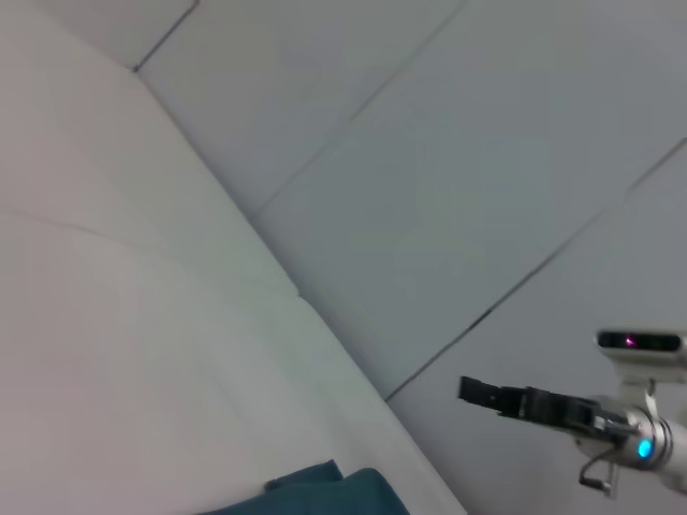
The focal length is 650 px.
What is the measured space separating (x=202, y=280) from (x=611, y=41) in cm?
67.3

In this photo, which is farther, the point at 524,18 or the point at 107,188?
the point at 524,18

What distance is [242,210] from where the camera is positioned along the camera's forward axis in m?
1.122

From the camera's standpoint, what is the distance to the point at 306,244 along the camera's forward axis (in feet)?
3.512

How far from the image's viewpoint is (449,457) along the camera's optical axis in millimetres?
931

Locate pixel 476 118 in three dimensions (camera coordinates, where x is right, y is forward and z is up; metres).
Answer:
(0.212, 0.998, 0.219)

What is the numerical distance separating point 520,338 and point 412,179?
29.1 cm

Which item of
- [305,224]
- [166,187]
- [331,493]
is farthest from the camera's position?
[305,224]

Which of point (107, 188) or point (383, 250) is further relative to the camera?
point (383, 250)

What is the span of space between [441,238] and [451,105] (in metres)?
0.210

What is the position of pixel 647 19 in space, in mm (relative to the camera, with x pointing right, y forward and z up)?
(439, 931, 343)

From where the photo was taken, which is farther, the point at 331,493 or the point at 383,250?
the point at 383,250

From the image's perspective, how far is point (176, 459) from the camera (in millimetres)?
450

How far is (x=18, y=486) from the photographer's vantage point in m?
0.329

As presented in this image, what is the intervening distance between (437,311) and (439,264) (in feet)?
0.234

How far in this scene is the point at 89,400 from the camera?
0.423 meters

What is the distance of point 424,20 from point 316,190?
321 mm

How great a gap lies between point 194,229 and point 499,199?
442mm

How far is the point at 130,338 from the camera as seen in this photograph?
52.1 cm

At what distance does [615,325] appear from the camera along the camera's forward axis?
881 millimetres

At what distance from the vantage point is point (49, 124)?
0.725 m

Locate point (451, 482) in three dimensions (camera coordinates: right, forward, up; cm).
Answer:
(16.1, 92.2, -30.9)

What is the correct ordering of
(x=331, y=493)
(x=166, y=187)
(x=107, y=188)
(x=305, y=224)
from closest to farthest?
1. (x=331, y=493)
2. (x=107, y=188)
3. (x=166, y=187)
4. (x=305, y=224)
